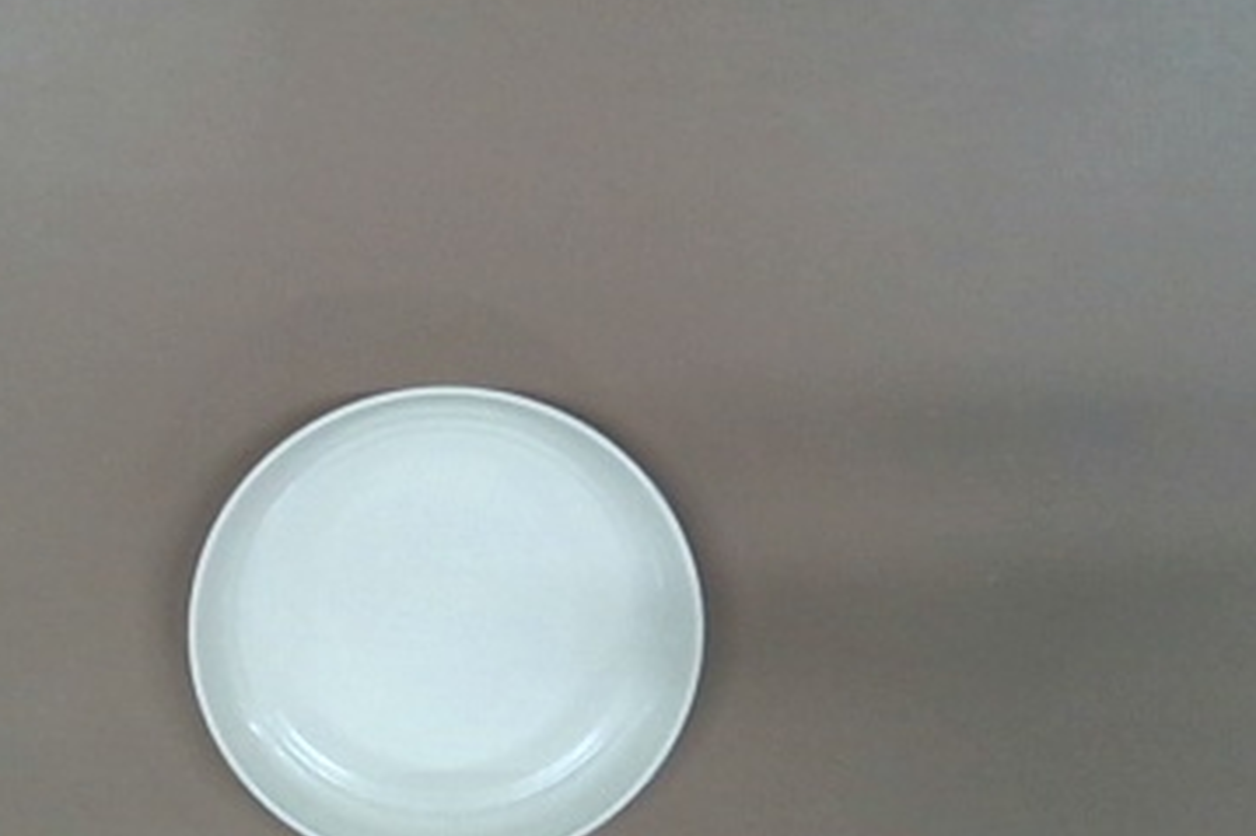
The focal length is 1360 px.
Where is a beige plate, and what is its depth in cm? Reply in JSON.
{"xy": [449, 634], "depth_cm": 54.2}
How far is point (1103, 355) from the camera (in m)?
0.526
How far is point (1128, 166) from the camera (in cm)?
51.3
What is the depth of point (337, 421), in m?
0.510
